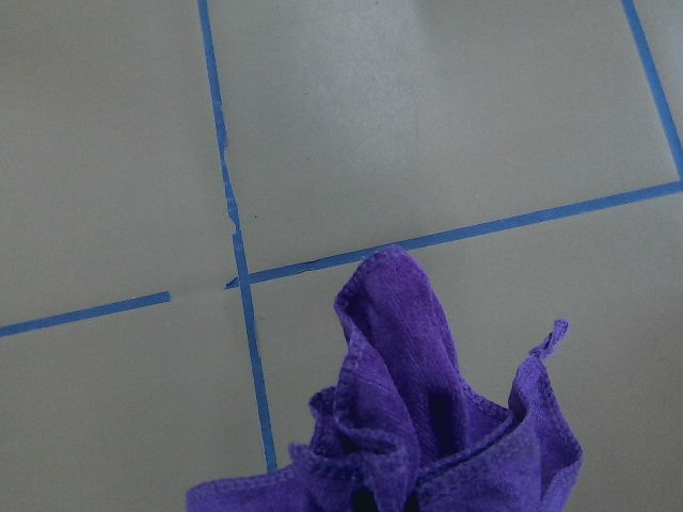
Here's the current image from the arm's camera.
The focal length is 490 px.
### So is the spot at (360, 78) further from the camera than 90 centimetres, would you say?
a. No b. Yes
a. No

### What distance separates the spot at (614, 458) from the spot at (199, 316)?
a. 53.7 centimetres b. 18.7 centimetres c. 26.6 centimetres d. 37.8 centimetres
d. 37.8 centimetres

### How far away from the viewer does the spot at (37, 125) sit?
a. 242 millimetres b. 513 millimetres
b. 513 millimetres

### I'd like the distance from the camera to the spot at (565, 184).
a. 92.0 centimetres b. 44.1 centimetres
b. 44.1 centimetres

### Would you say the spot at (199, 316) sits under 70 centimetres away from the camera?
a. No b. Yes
b. Yes

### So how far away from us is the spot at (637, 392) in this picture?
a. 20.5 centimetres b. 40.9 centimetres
b. 40.9 centimetres

